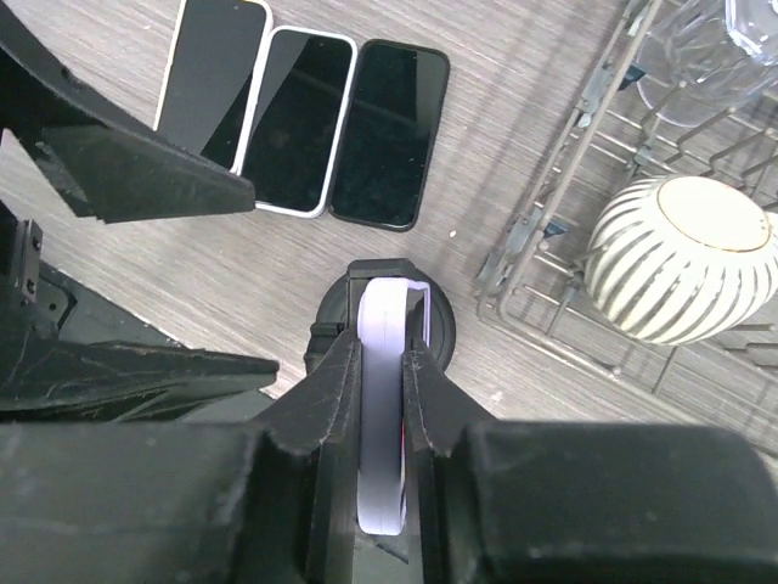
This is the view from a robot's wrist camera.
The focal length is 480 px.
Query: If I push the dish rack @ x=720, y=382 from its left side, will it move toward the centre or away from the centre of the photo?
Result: away from the centre
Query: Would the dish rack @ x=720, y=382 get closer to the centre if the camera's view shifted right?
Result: yes
